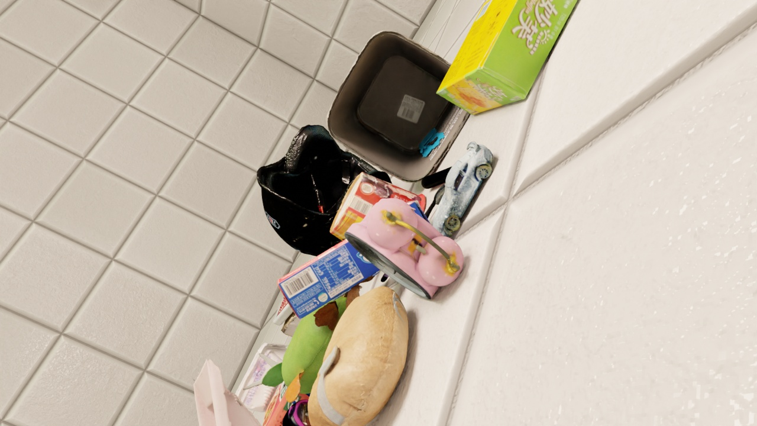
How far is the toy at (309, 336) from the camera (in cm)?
80.8
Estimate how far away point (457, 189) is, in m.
0.620
